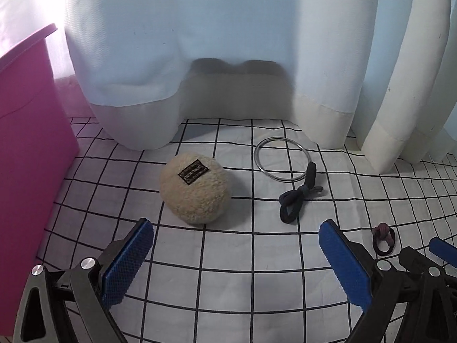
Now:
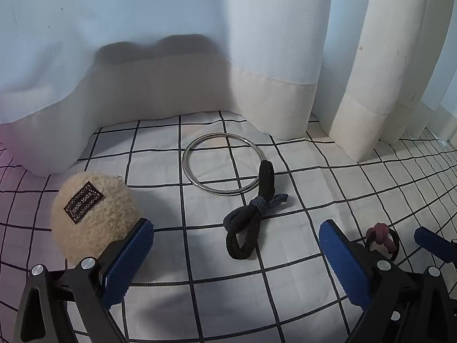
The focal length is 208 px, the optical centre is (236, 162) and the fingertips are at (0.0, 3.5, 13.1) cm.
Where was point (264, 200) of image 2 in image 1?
[307, 188]
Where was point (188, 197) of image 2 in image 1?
[256, 179]
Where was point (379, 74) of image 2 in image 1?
[399, 112]
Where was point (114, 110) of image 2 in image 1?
[201, 108]
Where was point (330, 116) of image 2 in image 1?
[364, 135]
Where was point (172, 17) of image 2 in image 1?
[255, 46]
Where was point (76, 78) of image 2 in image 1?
[178, 81]
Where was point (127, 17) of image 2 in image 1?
[220, 40]
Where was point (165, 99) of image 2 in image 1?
[242, 105]
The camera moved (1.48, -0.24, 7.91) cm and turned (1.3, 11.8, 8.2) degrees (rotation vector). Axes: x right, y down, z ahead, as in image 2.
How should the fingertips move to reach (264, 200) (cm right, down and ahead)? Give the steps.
Same point in image 1: (307, 188)
Lens distortion: small
With the camera's turn undone = (307, 188) rotated by (-1.3, -11.8, -8.2) degrees = (265, 184)
Shift in y = 184 - 200 = -16 px
Pixels from centre = 184 - 162 = 22 px
Depth = (focal length * move down - pixels from centre * move ahead) / shift = (208 * (-0.24) - 22 * 7.91) / (-16) = (-49.92 - 174.02) / (-16) = -223.94 / (-16) = 14.0 cm
Right of the camera = (x - centre x) * depth / focal length = (264 - 236) * 14.0 / 208 = 1.9 cm
Down from the camera = (y - centre y) * depth / focal length = (200 - 162) * 14.0 / 208 = 2.6 cm
Offset = (right, down, depth) - fingertips = (1.9, 2.6, 14.0) - (0.0, 3.5, 13.1) = (1.9, -0.9, 0.9) cm
Between the fingers? maybe
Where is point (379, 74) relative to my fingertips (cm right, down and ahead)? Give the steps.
Same point in image 1: (399, 112)
Lens distortion: too large to triangulate
Depth by eye ≈ 13.7 cm
Right of the camera ≈ 12.3 cm
Down from the camera ≈ -7.5 cm
Offset = (right, down, depth) - fingertips = (12.3, -7.5, 13.7) - (0.0, 3.5, 13.1) = (12.3, -11.0, 0.6) cm
Between the fingers? no
